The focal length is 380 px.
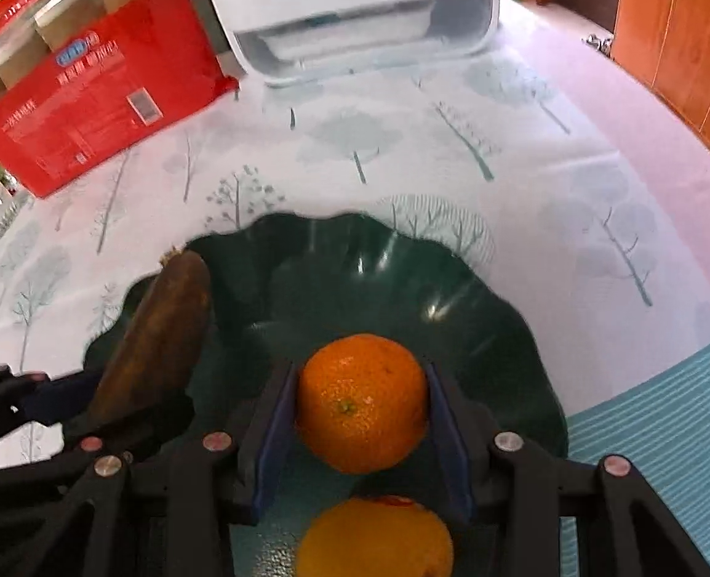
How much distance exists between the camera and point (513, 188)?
0.208m

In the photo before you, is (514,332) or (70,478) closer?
(70,478)

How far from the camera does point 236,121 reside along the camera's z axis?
30.4 centimetres

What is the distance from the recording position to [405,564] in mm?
87

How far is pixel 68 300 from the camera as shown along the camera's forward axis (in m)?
0.237

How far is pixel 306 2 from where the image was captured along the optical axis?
0.231 m

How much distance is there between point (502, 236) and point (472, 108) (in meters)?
0.124

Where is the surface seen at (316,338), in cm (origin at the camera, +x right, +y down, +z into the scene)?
(-1.8, 2.3, 17.4)

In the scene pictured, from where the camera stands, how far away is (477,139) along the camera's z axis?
23.5 centimetres

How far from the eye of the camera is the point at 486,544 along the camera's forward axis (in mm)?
110

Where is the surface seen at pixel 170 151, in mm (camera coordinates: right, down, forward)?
(-172, -125, 304)

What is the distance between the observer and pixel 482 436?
8.0cm

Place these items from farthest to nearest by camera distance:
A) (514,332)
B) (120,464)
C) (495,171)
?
1. (495,171)
2. (514,332)
3. (120,464)

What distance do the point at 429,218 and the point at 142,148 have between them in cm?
30.3

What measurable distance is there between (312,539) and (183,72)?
37.4 cm

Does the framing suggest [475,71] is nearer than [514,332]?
No

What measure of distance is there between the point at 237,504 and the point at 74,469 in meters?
0.052

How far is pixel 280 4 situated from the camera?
231 millimetres

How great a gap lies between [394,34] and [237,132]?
0.169 meters

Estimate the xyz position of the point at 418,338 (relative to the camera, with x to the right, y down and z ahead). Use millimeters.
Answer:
(28, 22, 162)

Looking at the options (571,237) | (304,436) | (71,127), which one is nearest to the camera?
(304,436)

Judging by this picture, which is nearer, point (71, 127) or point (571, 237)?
point (571, 237)

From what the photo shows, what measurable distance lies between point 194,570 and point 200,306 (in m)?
0.115
